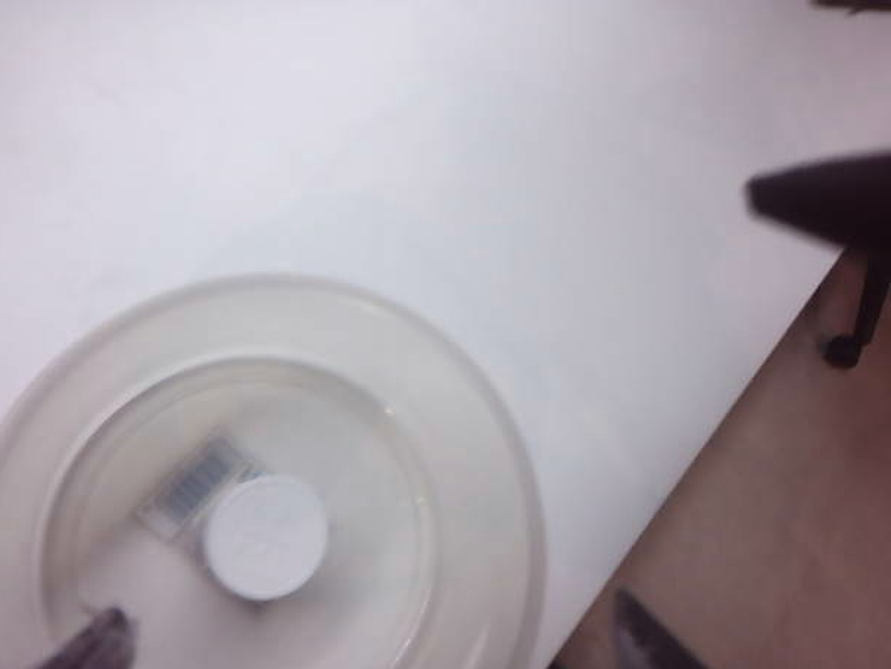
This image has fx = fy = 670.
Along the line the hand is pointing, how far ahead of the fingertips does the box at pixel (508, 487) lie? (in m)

0.159 m.

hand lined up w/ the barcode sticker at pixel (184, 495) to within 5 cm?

No.

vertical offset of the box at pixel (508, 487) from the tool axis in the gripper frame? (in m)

Down: 0.109 m.

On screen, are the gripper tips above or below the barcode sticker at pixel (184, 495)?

Below.

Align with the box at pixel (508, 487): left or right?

Right.

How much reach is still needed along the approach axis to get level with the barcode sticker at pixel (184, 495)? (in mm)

119 mm.

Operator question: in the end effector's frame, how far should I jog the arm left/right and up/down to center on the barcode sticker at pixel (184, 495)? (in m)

Left: 0.080 m, down: 0.080 m.

